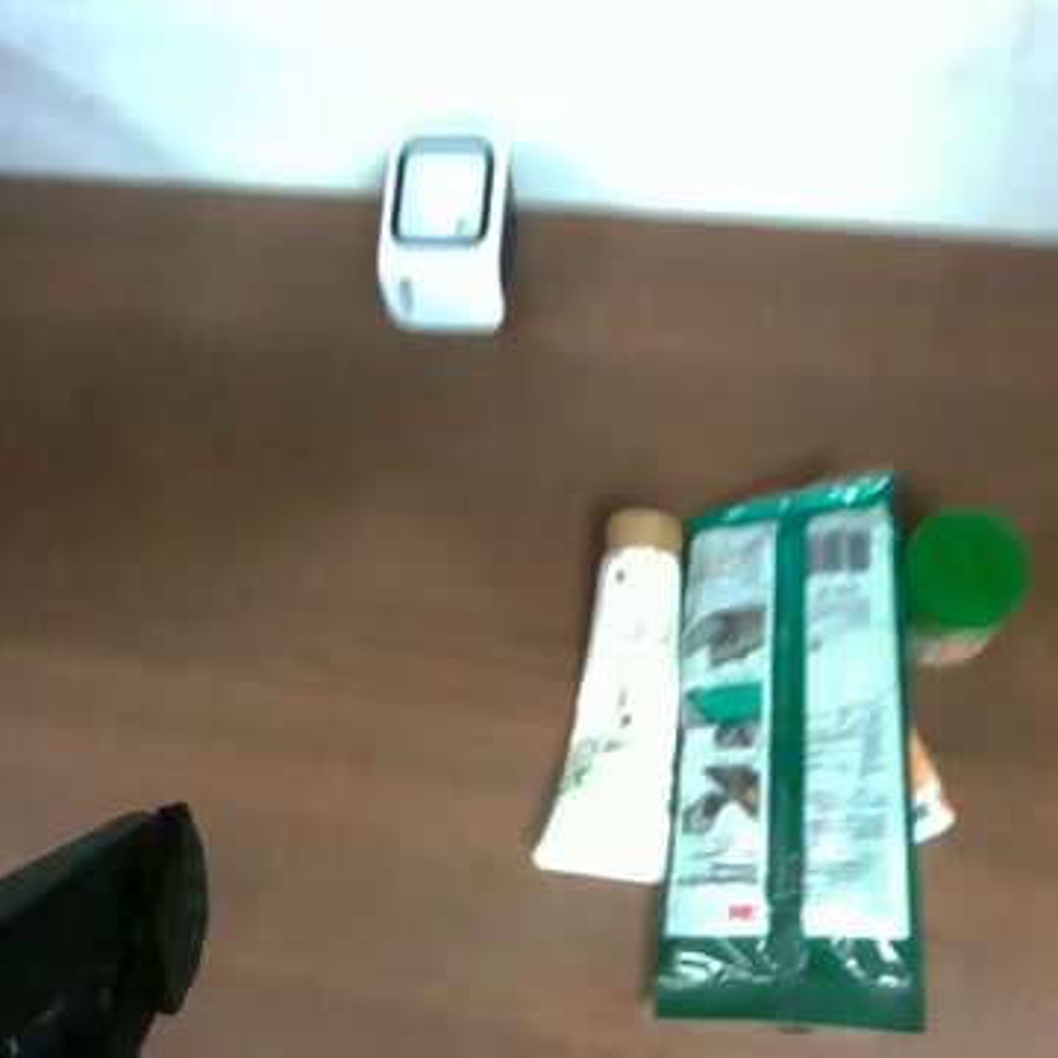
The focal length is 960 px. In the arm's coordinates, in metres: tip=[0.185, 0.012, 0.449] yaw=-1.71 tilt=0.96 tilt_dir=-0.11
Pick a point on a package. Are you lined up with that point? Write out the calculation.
Package: pixel (792, 880)
Spot straight below the gripper: (679, 1041)
Error right in the image ≈ 0.058 m
Error up in the image ≈ 0.071 m
Image right, in the arm's axes = (cos(yaw), sin(yaw)) = (cos(-1.71), sin(-1.71)) = (-0.139, -0.990)
Image up, in the arm's axes = (-sin(yaw), cos(yaw)) = (0.990, -0.139)
Move = error right × image right + error up × image up = 0.058 × (-0.139, -0.990) + 0.071 × (0.990, -0.139) = (0.062, -0.067) m
Goal = tip + move = (0.185, 0.012) + (0.062, -0.067) = (0.247, -0.055) m
Distance to move = √(0.062² + (-0.067)²) = 0.091 m
Lined up (within 0.02 m)? 0.091 ≥ 0.02, so no
